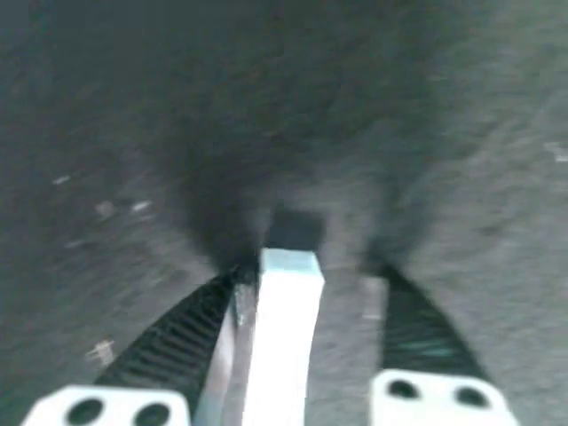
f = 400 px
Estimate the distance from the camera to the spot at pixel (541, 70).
About 114mm

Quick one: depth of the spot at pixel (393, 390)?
About 81mm

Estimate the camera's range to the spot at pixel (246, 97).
About 112mm

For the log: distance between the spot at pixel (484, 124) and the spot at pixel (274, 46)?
About 65mm

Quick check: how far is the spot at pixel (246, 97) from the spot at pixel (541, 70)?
About 84mm

